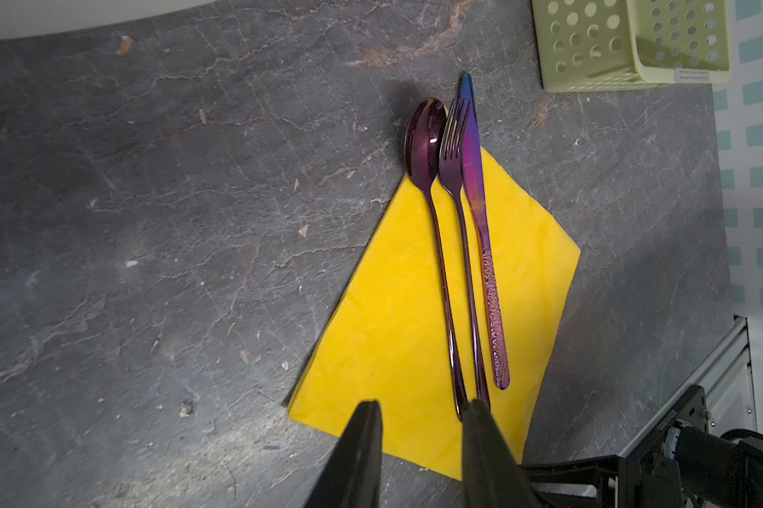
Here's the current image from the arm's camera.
### If this photo were cropped to just its right half, would most of the knife handle at pixel column 497, row 347 survive the crop?
yes

### Sweeping your eyes across from the left edge, would the knife handle at pixel column 497, row 347 be seen before or after the midpoint?
after

